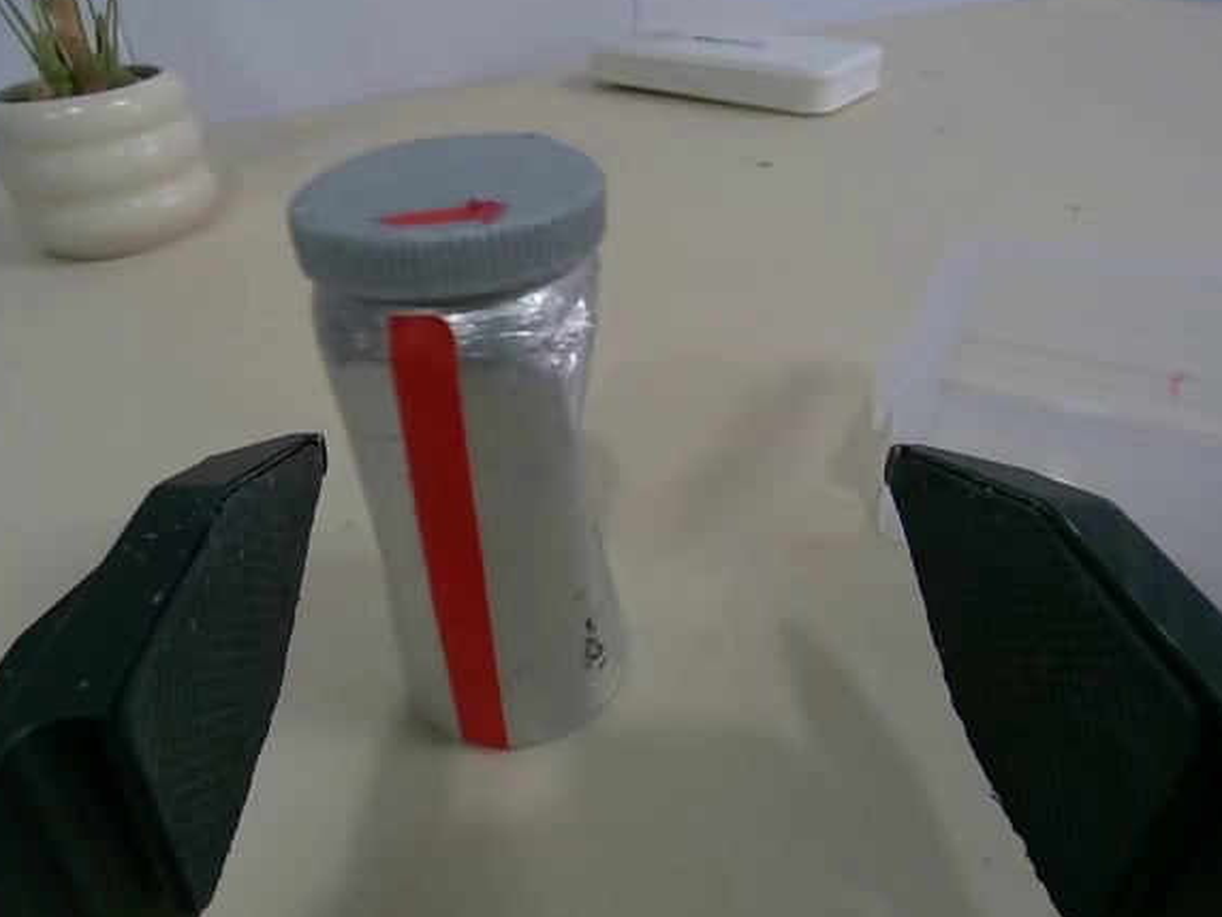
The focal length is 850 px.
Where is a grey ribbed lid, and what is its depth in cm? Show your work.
Pixel: (547, 187)
Edges: (292, 233), (603, 202)
Apparent size = √((603 - 292)² + (233 - 202)²) = 313 px
Real size ≈ 4.1 cm
Depth = focal length · real size / apparent size = 850 · 4.1 / 313 = 11.1 cm
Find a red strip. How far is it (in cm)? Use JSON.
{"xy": [419, 338], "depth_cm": 10.8}
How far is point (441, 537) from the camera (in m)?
0.12
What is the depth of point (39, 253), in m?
0.41
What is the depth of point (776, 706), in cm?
15.5
